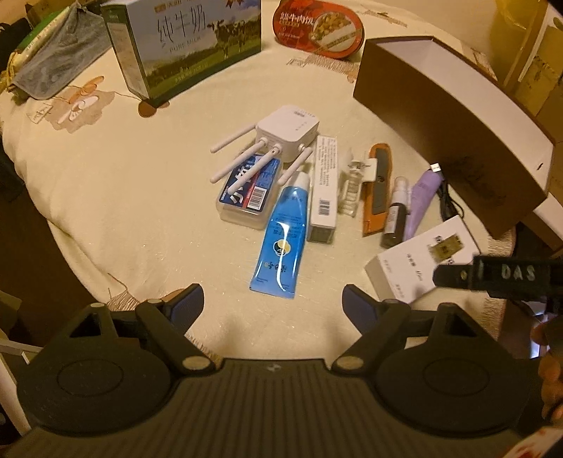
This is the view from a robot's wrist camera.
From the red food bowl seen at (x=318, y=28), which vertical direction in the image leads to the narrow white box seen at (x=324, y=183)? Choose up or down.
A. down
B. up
A
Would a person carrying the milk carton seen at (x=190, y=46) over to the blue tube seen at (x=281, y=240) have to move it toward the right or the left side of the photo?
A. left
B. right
B
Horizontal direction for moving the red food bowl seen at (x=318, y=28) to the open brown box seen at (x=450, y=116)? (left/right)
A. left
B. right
B
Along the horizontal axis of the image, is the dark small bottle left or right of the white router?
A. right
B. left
A
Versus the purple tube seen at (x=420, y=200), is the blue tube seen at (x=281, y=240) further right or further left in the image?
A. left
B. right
A
